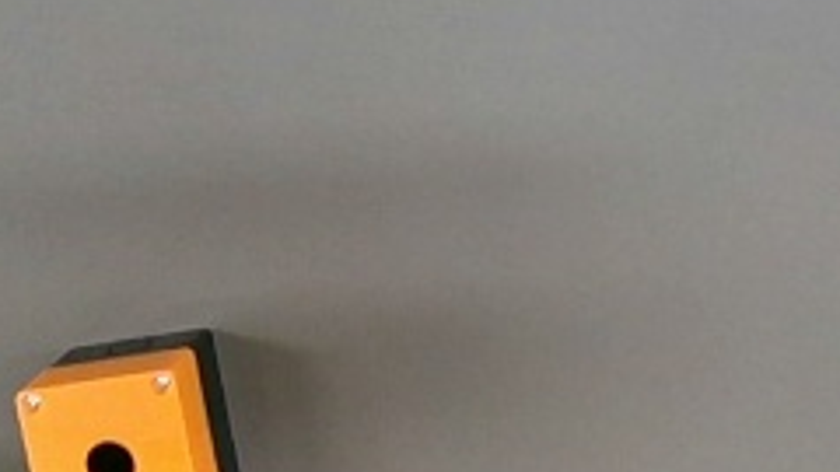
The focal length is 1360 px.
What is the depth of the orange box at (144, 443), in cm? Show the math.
Real size: about 8.8 cm
Endpoints: (30, 462), (230, 429)
Size in the image = sqrt((230 - 30)^2 + (462 - 429)^2) = 203 px
Depth = focal length * real size / size in the image = 1360 * 8.8 / 203 = 59.0 cm
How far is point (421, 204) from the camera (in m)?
0.637
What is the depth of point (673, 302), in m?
0.638
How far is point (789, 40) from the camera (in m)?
0.624
